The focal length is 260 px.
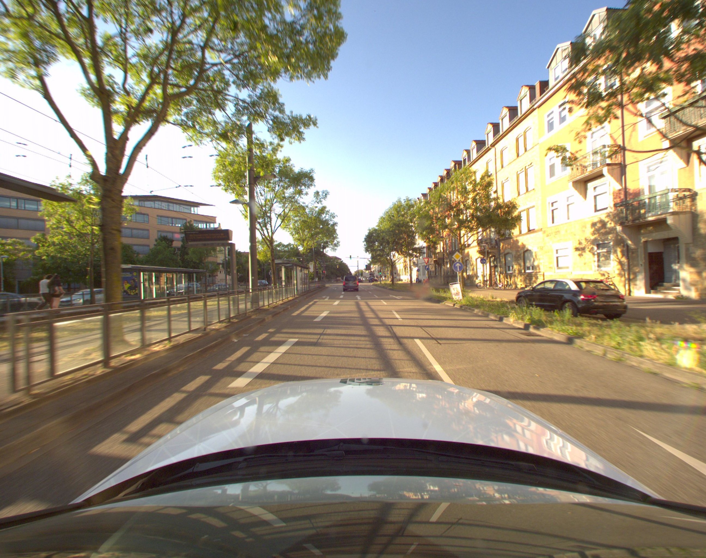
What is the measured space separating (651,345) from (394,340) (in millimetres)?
4723

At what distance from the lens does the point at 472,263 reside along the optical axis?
3338cm

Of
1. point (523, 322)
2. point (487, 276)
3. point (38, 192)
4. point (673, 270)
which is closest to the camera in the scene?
point (38, 192)

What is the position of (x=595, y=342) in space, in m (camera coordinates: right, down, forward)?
(5.01, 1.35, 5.58)

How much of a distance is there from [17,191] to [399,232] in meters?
25.7

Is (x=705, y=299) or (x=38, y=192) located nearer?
(x=38, y=192)

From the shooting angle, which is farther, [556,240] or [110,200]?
[556,240]

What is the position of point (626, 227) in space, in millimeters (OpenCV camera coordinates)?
(14813, -2726, 14593)

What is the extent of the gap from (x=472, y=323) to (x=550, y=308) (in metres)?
3.58

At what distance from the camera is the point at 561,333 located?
6.50m

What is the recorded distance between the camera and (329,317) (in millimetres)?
10704

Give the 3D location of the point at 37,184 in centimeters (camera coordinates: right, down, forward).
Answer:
(-395, -113, 325)

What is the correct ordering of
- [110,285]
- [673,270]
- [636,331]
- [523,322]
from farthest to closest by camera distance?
[673,270] > [523,322] > [636,331] > [110,285]

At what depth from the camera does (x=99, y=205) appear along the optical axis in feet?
15.6

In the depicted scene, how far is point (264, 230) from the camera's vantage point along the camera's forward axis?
16787 mm

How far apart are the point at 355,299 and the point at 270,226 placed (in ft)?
25.9

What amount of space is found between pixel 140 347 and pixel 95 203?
9.06 ft

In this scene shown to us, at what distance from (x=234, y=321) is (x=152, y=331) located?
2.04 m

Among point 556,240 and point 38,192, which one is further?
point 556,240

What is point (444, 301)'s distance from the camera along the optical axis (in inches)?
617

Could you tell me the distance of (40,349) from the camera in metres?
3.16

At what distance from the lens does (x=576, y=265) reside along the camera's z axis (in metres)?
18.5

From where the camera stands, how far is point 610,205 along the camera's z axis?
633 inches
